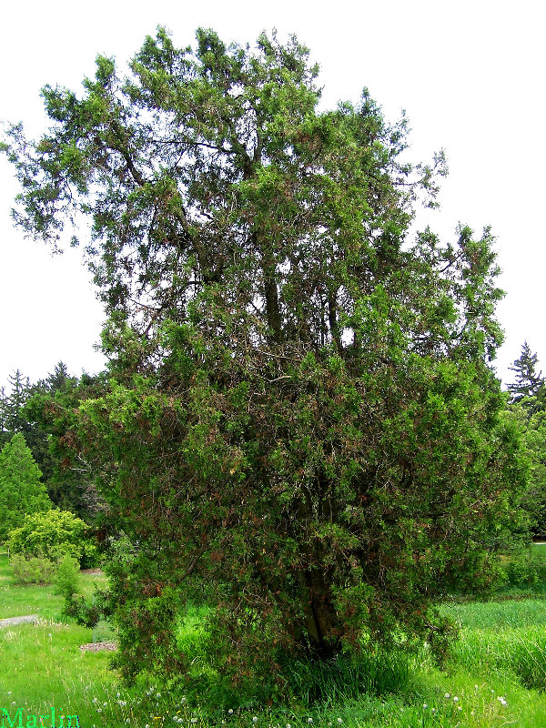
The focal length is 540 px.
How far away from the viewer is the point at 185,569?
5.14 metres

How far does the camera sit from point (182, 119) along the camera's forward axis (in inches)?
243

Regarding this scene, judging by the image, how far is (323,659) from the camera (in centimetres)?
579

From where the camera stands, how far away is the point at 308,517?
5.07 meters

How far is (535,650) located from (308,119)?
6.28 metres

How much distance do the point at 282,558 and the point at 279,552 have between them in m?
0.07

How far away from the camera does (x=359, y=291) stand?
209 inches

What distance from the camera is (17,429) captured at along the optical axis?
4094 centimetres

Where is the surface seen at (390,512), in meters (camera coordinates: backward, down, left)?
(-4.77, 1.31, -1.04)

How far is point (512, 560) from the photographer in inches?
716

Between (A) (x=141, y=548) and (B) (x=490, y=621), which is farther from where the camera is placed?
(B) (x=490, y=621)

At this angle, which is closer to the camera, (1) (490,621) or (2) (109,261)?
(2) (109,261)

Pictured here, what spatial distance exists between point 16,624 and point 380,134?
12.0 metres

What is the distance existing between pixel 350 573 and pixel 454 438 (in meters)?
1.50

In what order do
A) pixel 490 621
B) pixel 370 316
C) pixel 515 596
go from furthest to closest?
pixel 515 596 > pixel 490 621 > pixel 370 316

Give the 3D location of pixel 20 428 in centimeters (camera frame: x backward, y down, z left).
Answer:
(-4097, 486, 1913)

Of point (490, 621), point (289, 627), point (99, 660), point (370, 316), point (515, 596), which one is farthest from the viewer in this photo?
point (515, 596)

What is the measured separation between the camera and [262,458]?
502 cm

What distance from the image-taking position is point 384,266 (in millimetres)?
5844

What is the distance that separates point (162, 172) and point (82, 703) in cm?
597

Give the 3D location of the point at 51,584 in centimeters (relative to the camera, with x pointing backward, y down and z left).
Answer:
(-1980, 808, 811)

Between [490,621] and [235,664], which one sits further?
[490,621]

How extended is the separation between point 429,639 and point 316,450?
252 centimetres
